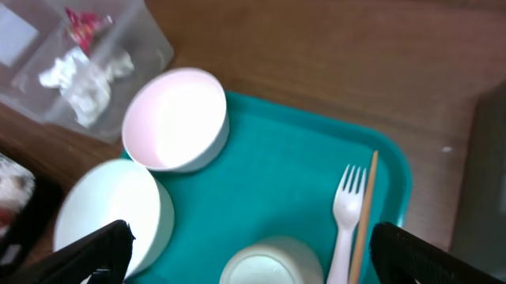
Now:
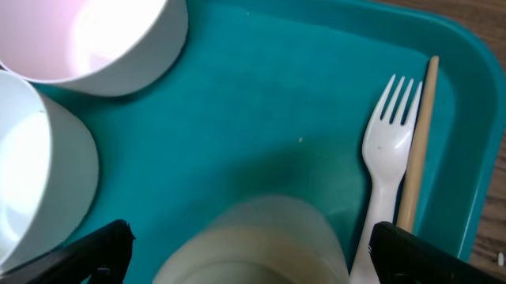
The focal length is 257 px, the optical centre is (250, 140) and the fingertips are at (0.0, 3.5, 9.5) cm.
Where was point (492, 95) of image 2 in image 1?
[403, 176]
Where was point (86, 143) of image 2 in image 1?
[168, 199]
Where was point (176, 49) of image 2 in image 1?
[222, 144]
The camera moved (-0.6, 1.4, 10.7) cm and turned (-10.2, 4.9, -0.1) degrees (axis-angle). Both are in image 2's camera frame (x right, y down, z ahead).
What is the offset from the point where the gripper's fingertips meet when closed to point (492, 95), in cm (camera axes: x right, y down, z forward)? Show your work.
In image 1: (403, 176)
Lens distortion: small
With the camera's turn undone = (403, 176) rotated by (10.2, -4.9, 0.1) degrees = (373, 130)
Disparity in x = 373 - 492 = -119 px
Pixels from centre = 373 - 250 = 123 px
Depth = (focal length * move right - pixels from centre * move ahead) / disparity = (257 * (-0.6) - 123 * 10.7) / (-119) = (-154.2 - 1316.1) / (-119) = -1470.3 / (-119) = 12.4 cm
Right of the camera = (x - centre x) * depth / focal length = (492 - 250) * 12.4 / 257 = 11.7 cm
Down from the camera = (y - centre y) * depth / focal length = (95 - 140) * 12.4 / 257 = -2.2 cm
From the fingertips = (right, down, depth) - fingertips = (11.7, -2.2, 12.4) - (0.0, 3.5, 9.5) = (11.7, -5.7, 2.9) cm
Between the fingers? no
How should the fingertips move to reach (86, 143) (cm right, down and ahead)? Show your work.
In image 1: (168, 199)
Lens distortion: small
With the camera's turn undone = (168, 199) rotated by (10.2, -4.9, 0.1) degrees = (145, 153)
Disparity in x = 145 - 86 = 59 px
Pixels from centre = 145 - 250 = -105 px
Depth = (focal length * move right - pixels from centre * move ahead) / disparity = (257 * (-0.6) - (-105) * 10.7) / 59 = (-154.2 - (-1123.5)) / 59 = 969.3 / 59 = 16.4 cm
Right of the camera ~ -10.6 cm
Down from the camera ~ 0.1 cm
From the fingertips = (right, down, depth) - fingertips = (-10.6, 0.1, 16.4) - (0.0, 3.5, 9.5) = (-10.6, -3.4, 6.9) cm
Between the fingers? no
